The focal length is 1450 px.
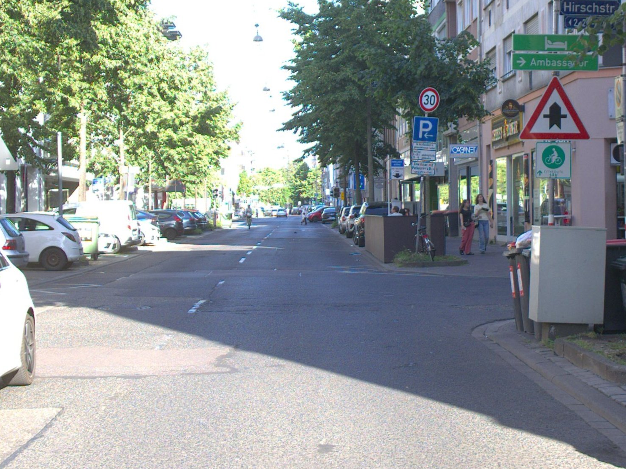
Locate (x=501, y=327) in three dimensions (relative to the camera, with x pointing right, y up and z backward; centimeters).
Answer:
(242, -119, -1851)

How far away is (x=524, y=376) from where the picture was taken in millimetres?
13279

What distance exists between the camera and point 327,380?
12.8 m

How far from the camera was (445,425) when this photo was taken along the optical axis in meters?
10.3

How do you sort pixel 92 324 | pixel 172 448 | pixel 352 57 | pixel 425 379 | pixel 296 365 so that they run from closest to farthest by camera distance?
1. pixel 172 448
2. pixel 425 379
3. pixel 296 365
4. pixel 92 324
5. pixel 352 57

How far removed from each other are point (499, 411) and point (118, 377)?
12.5ft

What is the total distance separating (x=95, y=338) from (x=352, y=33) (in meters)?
47.8

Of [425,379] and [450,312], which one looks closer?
[425,379]

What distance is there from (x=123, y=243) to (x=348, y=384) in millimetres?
34750

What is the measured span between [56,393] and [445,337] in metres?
6.33

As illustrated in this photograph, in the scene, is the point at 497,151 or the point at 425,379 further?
the point at 497,151

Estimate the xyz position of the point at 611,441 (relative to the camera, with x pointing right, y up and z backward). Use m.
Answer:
(2.00, -1.38, -9.70)

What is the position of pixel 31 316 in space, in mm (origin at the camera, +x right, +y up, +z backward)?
(-2350, -685, -12097)

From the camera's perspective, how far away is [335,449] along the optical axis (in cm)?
916

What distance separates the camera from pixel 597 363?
13.0 metres

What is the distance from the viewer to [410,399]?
37.8 ft

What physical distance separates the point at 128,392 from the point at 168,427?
203cm

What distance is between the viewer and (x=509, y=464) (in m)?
8.85

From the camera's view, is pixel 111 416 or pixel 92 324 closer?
pixel 111 416

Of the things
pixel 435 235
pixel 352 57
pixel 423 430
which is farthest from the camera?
pixel 352 57

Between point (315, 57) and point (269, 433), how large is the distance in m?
54.0

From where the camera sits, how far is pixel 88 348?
50.9 ft

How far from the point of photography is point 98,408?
10933 millimetres
